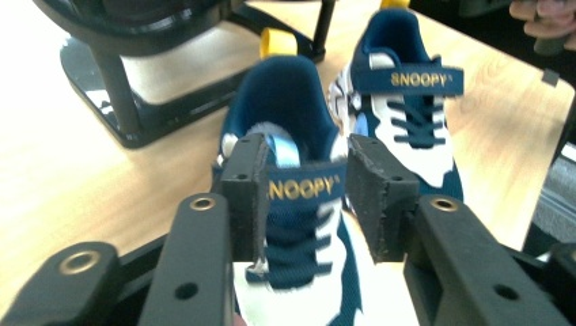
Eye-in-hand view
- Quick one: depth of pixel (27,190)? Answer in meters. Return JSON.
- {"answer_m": 0.212}
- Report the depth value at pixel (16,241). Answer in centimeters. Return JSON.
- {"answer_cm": 19.0}
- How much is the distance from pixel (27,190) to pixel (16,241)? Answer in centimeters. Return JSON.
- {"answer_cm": 4.0}
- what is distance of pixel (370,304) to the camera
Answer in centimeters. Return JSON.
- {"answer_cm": 19.6}
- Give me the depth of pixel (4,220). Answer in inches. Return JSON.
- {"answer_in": 7.8}
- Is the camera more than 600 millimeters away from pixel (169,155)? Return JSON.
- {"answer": false}
